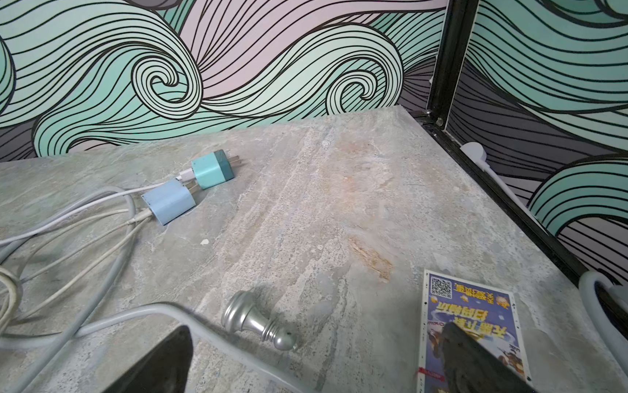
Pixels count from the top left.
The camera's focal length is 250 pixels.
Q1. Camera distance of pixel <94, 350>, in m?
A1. Its depth is about 0.182 m.

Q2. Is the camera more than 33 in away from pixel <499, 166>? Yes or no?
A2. no

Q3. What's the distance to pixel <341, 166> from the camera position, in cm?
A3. It's about 33.5 cm away.

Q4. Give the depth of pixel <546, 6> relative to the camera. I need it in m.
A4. It's about 0.271 m away.

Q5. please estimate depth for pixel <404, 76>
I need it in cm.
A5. Pixel <404, 76> sits about 44.7 cm away.

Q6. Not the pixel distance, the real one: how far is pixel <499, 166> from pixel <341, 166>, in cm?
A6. I'd say 21.8 cm.

